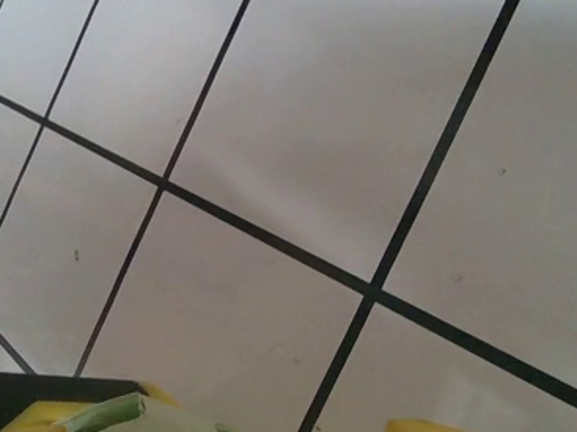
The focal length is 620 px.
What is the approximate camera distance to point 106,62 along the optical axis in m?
0.28

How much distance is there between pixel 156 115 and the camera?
0.25 m

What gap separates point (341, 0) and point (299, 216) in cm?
7.5

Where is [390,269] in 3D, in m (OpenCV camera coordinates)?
(0.028, 0.015, 0.180)

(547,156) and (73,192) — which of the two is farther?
(73,192)

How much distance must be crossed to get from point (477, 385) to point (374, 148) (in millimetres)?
74

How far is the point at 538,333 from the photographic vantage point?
155 mm

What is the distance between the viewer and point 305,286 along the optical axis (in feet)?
0.64

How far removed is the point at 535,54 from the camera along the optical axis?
0.17 metres

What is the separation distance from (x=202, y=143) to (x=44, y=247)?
9.7cm

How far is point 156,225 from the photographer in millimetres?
237

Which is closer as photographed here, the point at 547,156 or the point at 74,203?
the point at 547,156

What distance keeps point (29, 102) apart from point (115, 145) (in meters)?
0.08

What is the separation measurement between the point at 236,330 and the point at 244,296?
0.01 metres

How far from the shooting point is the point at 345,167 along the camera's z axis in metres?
0.20

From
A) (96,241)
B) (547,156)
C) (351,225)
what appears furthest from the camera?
(96,241)

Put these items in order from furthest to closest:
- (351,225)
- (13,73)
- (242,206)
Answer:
(13,73) → (242,206) → (351,225)

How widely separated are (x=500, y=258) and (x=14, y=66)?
279mm

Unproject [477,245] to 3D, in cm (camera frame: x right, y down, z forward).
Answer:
(4.9, 0.8, 16.9)

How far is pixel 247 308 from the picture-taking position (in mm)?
204

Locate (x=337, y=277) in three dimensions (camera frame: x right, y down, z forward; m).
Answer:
(0.014, 0.018, 0.189)

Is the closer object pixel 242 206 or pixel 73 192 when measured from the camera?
pixel 242 206

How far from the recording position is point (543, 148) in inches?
6.53
